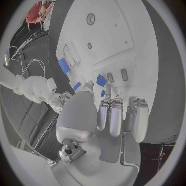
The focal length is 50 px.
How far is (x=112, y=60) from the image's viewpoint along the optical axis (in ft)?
0.37

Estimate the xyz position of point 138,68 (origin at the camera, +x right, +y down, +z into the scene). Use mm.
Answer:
(96, -43, 85)

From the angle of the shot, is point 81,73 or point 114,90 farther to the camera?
point 81,73

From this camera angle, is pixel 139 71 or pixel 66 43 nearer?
pixel 139 71

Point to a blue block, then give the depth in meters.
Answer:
(101, 80), 0.140 meters

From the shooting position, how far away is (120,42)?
7.6 cm

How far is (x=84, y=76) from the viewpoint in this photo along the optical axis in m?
0.21

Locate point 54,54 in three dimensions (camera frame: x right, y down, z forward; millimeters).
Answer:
(-283, -227, 278)

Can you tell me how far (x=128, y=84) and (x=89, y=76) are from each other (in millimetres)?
131

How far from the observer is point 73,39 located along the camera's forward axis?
129 millimetres

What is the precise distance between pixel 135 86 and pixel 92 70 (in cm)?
13.5

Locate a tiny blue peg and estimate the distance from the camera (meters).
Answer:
[103, 93], 0.177 meters

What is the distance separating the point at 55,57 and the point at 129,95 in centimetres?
47.1

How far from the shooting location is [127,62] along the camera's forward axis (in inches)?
3.49

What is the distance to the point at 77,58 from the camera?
0.539 ft

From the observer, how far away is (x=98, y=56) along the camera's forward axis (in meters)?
0.12

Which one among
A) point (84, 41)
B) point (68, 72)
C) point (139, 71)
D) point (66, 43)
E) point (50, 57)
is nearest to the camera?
point (139, 71)

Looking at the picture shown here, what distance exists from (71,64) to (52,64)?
1.465 feet

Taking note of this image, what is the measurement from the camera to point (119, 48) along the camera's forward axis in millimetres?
82
